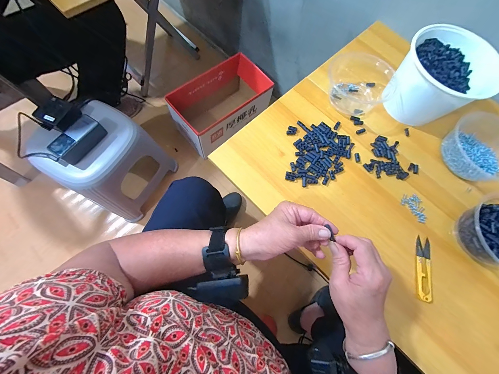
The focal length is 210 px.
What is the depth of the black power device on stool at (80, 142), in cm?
56.1
